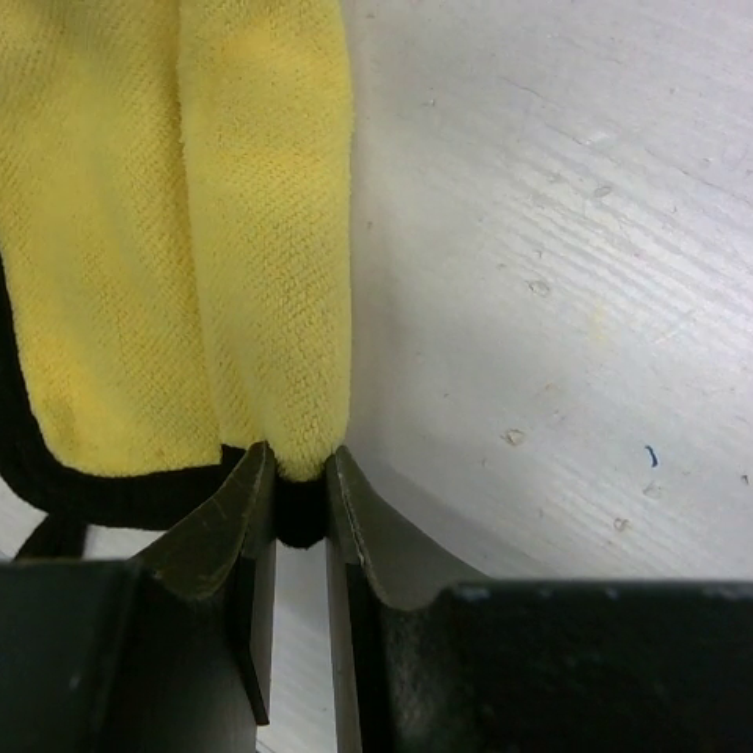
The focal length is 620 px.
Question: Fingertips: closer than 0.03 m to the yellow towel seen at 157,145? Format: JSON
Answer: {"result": false}

